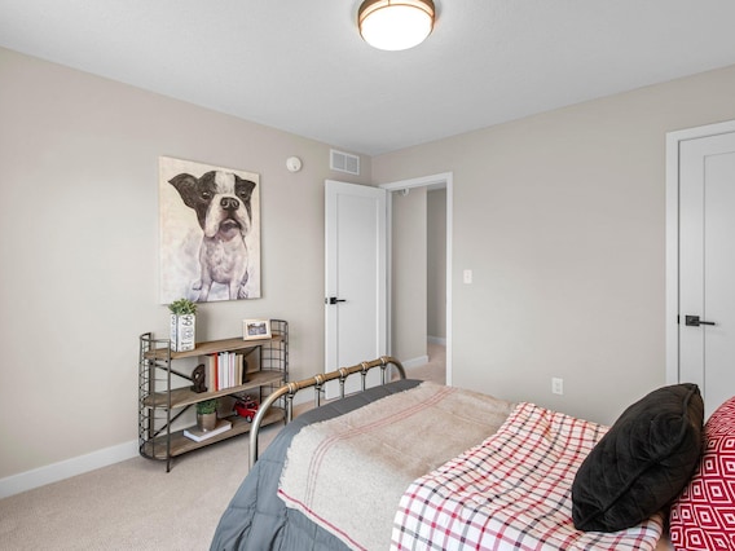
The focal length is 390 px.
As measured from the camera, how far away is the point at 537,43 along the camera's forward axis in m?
2.17

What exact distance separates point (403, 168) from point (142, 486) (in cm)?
345

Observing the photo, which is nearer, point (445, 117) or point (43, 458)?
point (43, 458)

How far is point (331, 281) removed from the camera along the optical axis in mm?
3818

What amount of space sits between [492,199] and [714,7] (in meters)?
1.76

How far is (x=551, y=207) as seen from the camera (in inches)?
123

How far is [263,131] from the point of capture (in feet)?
11.2

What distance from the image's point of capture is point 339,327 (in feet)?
12.7

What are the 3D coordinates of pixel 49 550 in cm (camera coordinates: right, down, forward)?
(-148, 128, 180)

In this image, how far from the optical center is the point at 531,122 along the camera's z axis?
3211 mm

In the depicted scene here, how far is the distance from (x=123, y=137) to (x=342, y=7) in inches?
69.1

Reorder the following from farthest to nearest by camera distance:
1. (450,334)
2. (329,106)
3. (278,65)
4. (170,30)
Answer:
(450,334) > (329,106) > (278,65) > (170,30)

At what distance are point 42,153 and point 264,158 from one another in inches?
61.5

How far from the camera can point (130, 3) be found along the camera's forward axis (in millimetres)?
1804

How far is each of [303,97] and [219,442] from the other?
265 centimetres

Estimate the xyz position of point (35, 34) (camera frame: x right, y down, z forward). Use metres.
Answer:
(-1.78, -1.29, 2.06)

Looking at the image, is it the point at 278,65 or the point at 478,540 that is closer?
the point at 478,540

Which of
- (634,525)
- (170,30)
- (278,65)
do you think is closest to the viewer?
(634,525)

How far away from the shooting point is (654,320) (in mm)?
2687

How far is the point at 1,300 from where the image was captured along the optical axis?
2.20 m

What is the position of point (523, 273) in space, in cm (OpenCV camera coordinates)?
(128, -2, 326)

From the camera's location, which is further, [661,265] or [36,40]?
[661,265]

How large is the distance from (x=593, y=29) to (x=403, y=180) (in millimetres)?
2241
